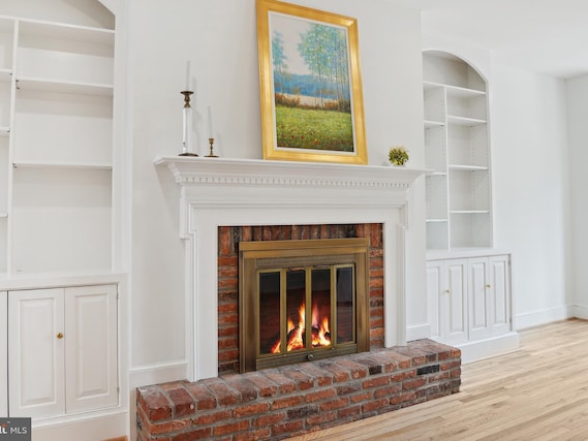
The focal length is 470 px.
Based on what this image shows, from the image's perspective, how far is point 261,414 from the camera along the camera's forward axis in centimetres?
254

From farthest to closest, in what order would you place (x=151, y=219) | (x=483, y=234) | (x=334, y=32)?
1. (x=483, y=234)
2. (x=334, y=32)
3. (x=151, y=219)

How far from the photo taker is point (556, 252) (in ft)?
17.6

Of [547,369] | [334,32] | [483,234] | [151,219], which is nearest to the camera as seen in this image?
[151,219]

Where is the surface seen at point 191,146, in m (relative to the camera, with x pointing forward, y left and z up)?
(2.75, 0.61, 0.44)

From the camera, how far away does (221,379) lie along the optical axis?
2.69 meters

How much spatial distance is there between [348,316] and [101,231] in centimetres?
173

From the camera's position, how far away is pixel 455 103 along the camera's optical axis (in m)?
4.71

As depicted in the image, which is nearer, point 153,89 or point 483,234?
point 153,89

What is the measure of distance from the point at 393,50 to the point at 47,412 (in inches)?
128

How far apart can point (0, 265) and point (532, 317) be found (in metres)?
5.02

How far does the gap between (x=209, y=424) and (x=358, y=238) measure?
1526 mm

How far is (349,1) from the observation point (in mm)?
3269

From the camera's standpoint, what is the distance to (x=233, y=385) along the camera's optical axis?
8.48ft

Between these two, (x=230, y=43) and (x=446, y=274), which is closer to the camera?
(x=230, y=43)

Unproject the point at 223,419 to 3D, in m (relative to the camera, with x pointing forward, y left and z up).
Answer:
(2.44, 0.37, -1.05)

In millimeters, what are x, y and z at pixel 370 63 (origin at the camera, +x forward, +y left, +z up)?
(3352, -549, 1128)

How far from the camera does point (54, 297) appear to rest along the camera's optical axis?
2.58 metres

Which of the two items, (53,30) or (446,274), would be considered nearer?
(53,30)

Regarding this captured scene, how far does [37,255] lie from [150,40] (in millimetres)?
1480

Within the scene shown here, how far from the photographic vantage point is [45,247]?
9.51 feet

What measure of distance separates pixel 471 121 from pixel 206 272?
3.08 meters

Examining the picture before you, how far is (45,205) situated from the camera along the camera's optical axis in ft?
9.53
